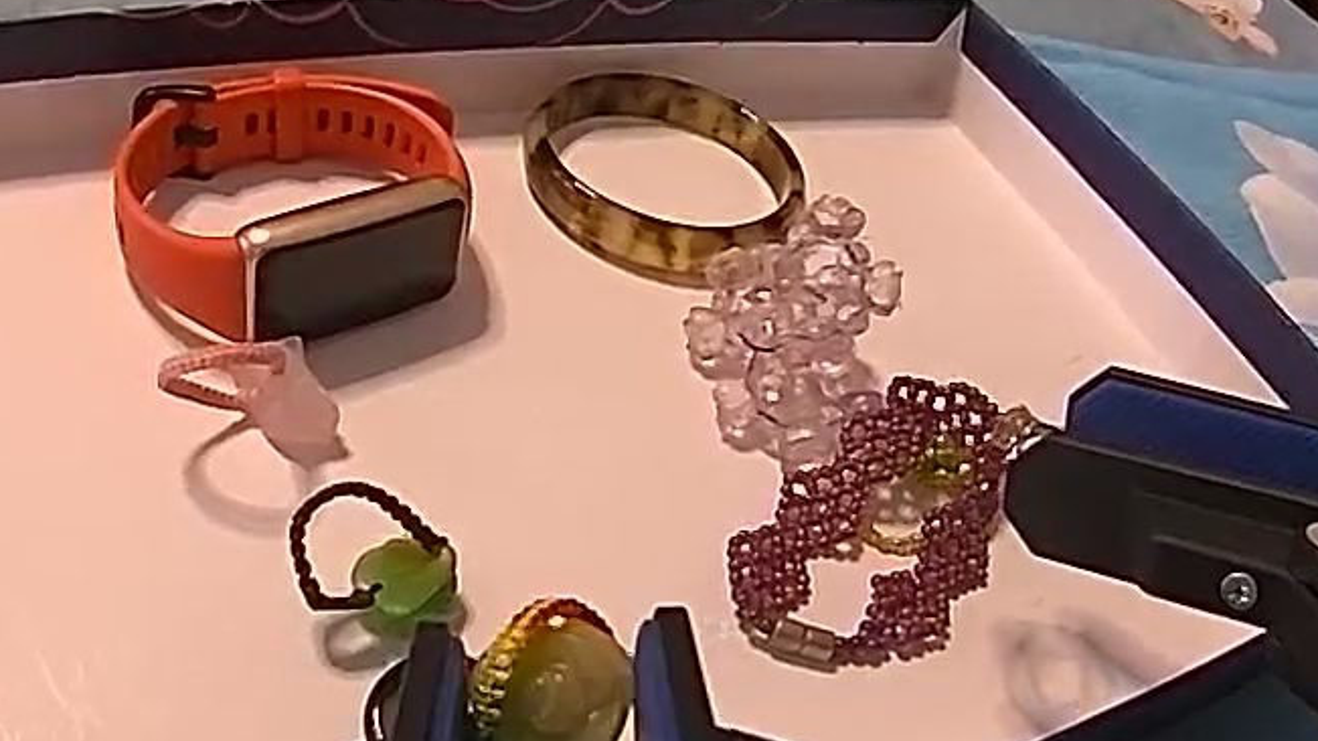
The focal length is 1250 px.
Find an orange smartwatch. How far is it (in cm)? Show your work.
Pixel: (320, 268)
Endpoints: (116, 224), (468, 185)
Size in pixels = sqrt((468 - 116)^2 + (224 - 185)^2) = 354 px
Actual size: about 6.1 cm
Distance = focal length * actual size / size in pixels = 1250 * 6.1 / 354 = 21.5 cm
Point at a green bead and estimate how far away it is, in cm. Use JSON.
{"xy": [567, 697], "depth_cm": 12.0}
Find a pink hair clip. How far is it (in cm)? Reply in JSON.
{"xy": [264, 387], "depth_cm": 19.7}
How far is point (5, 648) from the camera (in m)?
0.16
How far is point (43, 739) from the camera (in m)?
0.15
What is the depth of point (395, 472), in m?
0.20
